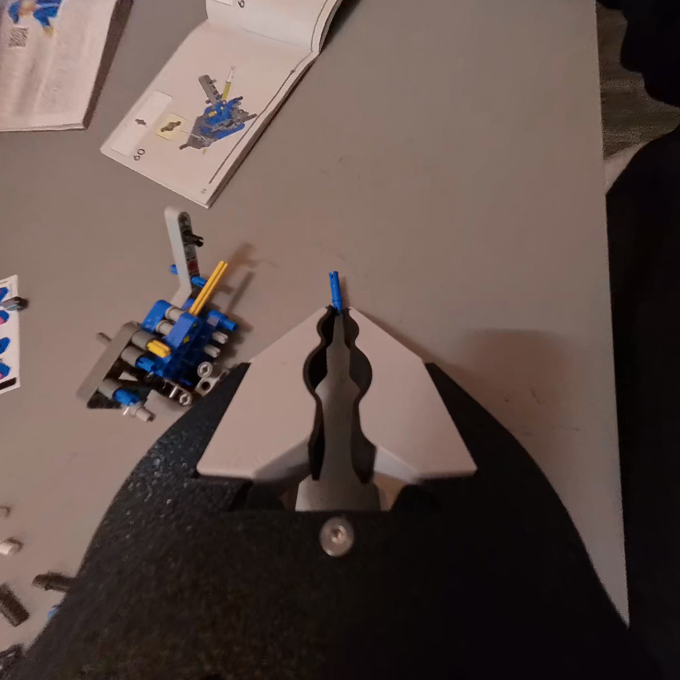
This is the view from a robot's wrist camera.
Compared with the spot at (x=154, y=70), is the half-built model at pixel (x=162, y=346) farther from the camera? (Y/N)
N
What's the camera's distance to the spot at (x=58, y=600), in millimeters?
About 143 millimeters.
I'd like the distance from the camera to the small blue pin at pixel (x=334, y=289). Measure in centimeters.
It's 15.3 centimeters away.
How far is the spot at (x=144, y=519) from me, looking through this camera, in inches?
Looks like 2.2 inches.
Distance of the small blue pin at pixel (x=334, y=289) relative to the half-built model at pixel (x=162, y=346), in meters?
Close to 0.085 meters.
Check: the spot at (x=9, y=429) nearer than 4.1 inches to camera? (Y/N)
N
